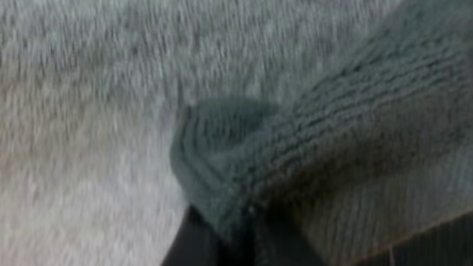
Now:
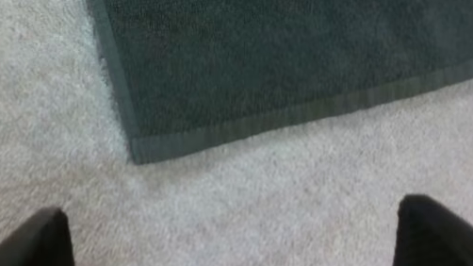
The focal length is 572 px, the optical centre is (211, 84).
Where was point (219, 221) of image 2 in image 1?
out of view
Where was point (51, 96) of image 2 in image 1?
[84, 262]
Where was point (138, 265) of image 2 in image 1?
out of view
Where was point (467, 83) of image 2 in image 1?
out of view
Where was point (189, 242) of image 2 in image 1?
out of view
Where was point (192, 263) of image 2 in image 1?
out of view
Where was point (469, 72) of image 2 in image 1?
out of view
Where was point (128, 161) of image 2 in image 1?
out of view
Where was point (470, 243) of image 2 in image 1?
on the gripper
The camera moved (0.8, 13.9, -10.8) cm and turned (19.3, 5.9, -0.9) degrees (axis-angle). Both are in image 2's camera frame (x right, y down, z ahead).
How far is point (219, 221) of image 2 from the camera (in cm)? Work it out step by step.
Match in image 1: out of view, so can't triangulate
Depth by eye ≈ 31.1 cm
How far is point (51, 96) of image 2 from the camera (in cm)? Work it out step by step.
Match in image 1: (84, 262)
Lens distortion: small
With the camera's turn undone = (84, 262) rotated by (-19.3, -5.9, 0.9) degrees = (-17, 517)
Disparity in y = 517 - 96 = 421 px
Pixels from centre = 517 - 84 = 433 px
Depth = (focal length · move down - pixels from centre · move ahead) / disparity = (572 · 13.9 - 433 · (-10.8)) / 421 = (7950.8 - (-4676.4)) / 421 = 12627.2 / 421 = 30.0 cm
